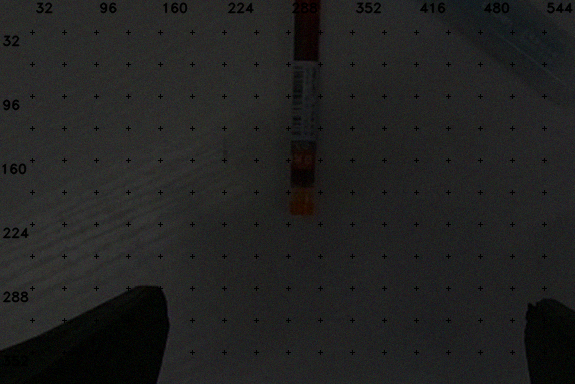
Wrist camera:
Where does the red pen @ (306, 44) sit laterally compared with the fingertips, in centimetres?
1.8 cm left
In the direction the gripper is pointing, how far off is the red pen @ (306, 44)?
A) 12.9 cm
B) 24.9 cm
A
